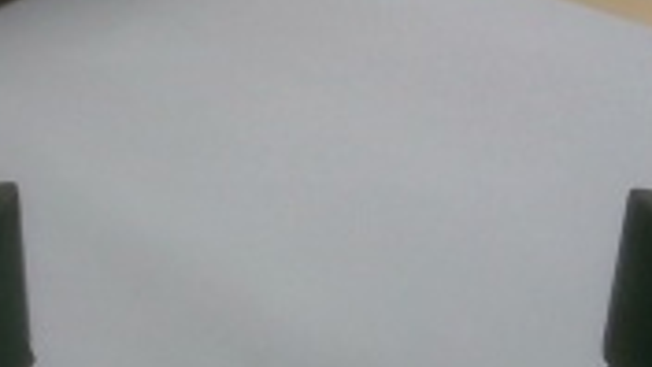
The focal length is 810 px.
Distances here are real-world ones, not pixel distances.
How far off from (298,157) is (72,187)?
0.301 feet

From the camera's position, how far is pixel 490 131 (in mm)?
357

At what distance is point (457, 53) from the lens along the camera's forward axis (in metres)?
0.41

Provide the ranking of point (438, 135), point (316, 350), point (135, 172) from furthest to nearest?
1. point (438, 135)
2. point (135, 172)
3. point (316, 350)

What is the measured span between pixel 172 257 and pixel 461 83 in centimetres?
17.2

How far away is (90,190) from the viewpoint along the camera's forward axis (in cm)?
30.6

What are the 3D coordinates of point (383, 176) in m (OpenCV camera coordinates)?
(0.022, -0.003, 0.327)

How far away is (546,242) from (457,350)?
0.07 m

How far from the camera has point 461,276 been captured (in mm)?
286

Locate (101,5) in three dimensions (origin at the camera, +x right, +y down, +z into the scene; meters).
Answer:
(-0.122, -0.097, 0.425)

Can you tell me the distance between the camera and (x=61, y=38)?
1.298 ft

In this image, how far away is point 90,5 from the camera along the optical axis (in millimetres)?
425

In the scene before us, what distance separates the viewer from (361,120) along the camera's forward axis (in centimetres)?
35.5

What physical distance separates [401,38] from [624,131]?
0.12m

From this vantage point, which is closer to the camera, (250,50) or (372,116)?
(372,116)

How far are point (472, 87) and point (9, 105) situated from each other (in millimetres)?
212

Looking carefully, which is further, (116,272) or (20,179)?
(20,179)

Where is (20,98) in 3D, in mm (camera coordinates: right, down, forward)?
(-139, -39, 353)

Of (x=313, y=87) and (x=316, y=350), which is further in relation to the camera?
(x=313, y=87)

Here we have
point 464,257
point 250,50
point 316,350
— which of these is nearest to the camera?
point 316,350

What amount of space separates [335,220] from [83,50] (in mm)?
169

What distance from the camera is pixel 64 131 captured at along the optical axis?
0.34 meters

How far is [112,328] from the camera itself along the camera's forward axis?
10.07 inches
